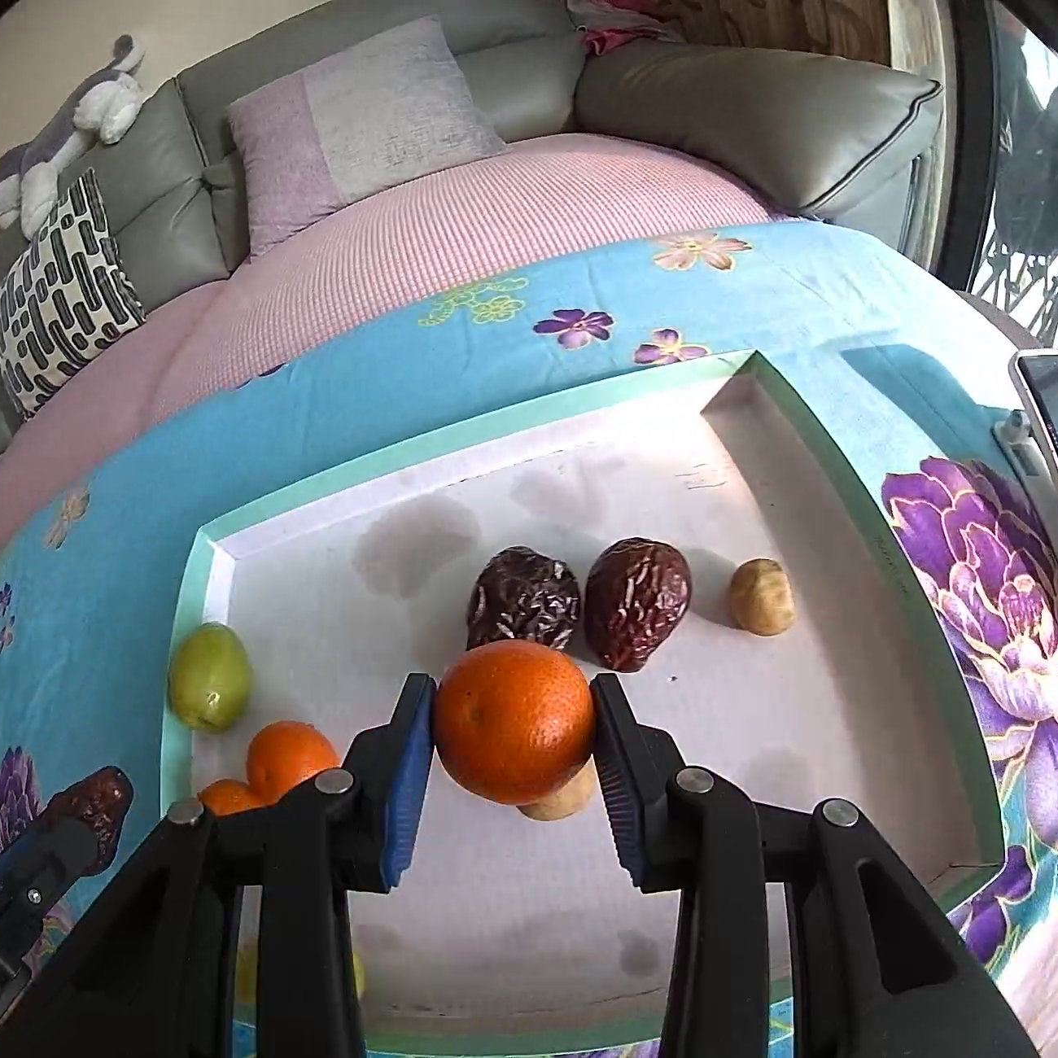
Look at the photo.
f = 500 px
**The small tan round fruit seen at <760, 596> is the target. Which way does the orange seen at <514, 721> have to move in the image to reach it, right or left?
A. right
B. left**
A. right

**which direction does the green fruit seen at <211, 678> need to be dragged to reach the orange seen at <514, 721>, right or left?
A. right
B. left**
A. right

**To reach the shallow white tray seen at <863, 651>, which way would the orange seen at <514, 721> need to slide across the image, right or left?
A. right
B. left**
A. right

**Thinking about the shallow white tray seen at <863, 651>, would the orange seen at <514, 721> need to go farther away from the camera or closer to the camera to end up in the same spot?
A. closer
B. farther**
B. farther

**Using the green fruit seen at <211, 678> as the baseline, is the orange seen at <514, 721> farther from the camera or closer to it?
A. farther
B. closer**
B. closer

**Is the width of the orange seen at <514, 721> small enough for fingers that open to 0.9 inches?
A. Yes
B. No**
B. No

**Which is it for the orange seen at <514, 721> to reach the small tan round fruit seen at <760, 596>: farther from the camera, or closer to it?
A. closer
B. farther**
B. farther

